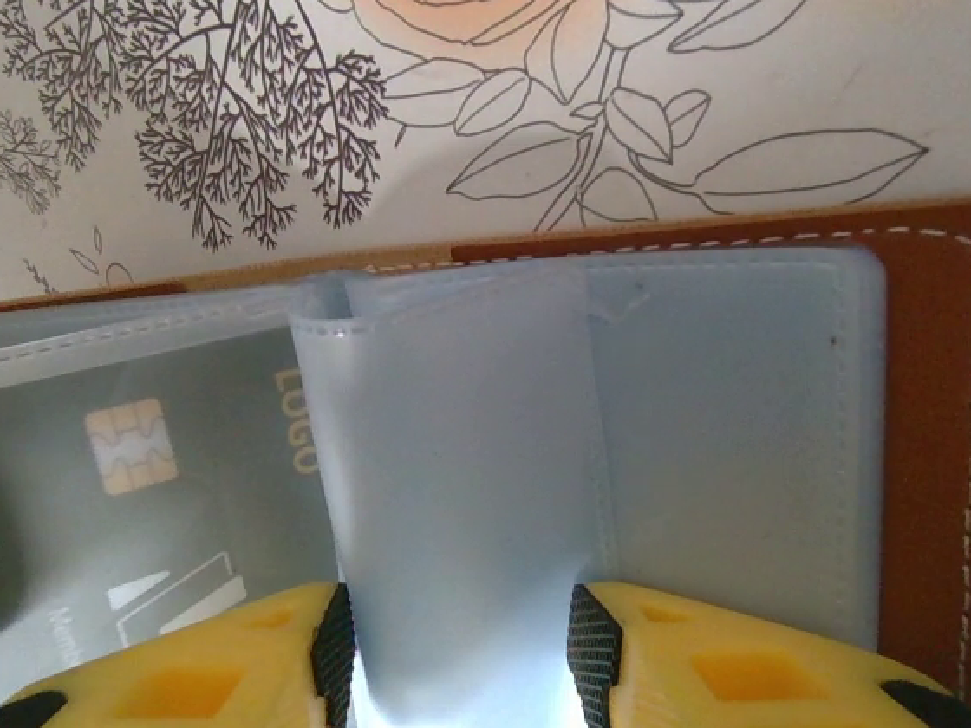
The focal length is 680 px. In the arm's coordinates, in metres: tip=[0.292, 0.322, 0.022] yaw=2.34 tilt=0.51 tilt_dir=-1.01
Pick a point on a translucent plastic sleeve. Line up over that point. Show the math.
Translucent plastic sleeve: pixel (456, 460)
Where the gripper would land: (469, 610)
Offset right in the picture ≈ 0.002 m
Offset up in the picture ≈ 0.027 m
Picture right, in the arm's axes = (cos(yaw), sin(yaw)) = (cos(2.34), sin(2.34)) = (-0.696, 0.718)
Picture up, in the arm's axes = (-sin(yaw), cos(yaw)) = (-0.718, -0.696)
Move = offset right × picture right + offset up × picture up = 0.002 × (-0.696, 0.718) + 0.027 × (-0.718, -0.696) = (-0.021, -0.017) m
Goal = tip + move = (0.292, 0.322) + (-0.021, -0.017) = (0.271, 0.305) m
Length of the move = √((-0.021)² + (-0.017)²) = 0.027 m
Lined up already (within 0.02 m)? 0.027 ≥ 0.02, so no
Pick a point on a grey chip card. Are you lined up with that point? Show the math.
Grey chip card: pixel (129, 477)
Where the gripper would land: (469, 610)
Offset right in the picture ≈ -0.053 m
Offset up in the picture ≈ 0.013 m
Picture right, in the arm's axes = (cos(yaw), sin(yaw)) = (cos(2.34), sin(2.34)) = (-0.696, 0.718)
Picture up, in the arm's axes = (-sin(yaw), cos(yaw)) = (-0.718, -0.696)
Move = offset right × picture right + offset up × picture up = -0.053 × (-0.696, 0.718) + 0.013 × (-0.718, -0.696) = (0.028, -0.047) m
Goal = tip + move = (0.292, 0.322) + (0.028, -0.047) = (0.320, 0.275) m
Length of the move = √(0.028² + (-0.047)²) = 0.055 m
Lined up (within 0.02 m)? 0.055 ≥ 0.02, so no
